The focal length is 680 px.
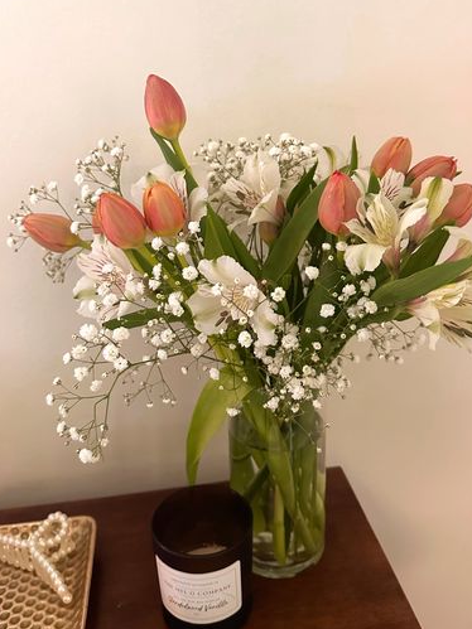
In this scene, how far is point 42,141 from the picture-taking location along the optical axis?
0.78 metres

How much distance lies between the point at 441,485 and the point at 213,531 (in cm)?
48

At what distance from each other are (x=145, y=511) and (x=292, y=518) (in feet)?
0.77

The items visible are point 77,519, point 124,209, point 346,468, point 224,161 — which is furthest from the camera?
point 346,468

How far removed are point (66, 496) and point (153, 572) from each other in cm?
21

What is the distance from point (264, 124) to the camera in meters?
0.80

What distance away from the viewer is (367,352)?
906 millimetres

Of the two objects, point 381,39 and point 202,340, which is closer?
point 202,340

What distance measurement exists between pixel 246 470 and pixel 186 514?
80mm

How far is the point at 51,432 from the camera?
91 cm

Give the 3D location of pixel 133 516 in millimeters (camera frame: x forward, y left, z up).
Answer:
(884, 131, -257)

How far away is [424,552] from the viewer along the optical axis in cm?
109

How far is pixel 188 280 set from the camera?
545 mm

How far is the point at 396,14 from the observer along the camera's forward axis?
78 centimetres

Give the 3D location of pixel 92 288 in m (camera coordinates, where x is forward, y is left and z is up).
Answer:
(0.62, 0.13, 0.02)

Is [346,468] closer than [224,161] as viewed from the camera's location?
No

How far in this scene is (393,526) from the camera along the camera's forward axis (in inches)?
41.8

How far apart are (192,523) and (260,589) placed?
4.6 inches

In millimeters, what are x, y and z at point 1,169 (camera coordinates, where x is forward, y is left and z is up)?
(780, 269, 167)

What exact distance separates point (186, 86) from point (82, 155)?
0.14m

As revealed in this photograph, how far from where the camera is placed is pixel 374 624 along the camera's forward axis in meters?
0.71

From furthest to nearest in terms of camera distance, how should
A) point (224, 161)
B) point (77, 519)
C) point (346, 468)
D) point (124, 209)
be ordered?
point (346, 468)
point (77, 519)
point (224, 161)
point (124, 209)

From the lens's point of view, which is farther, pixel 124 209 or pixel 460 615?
pixel 460 615
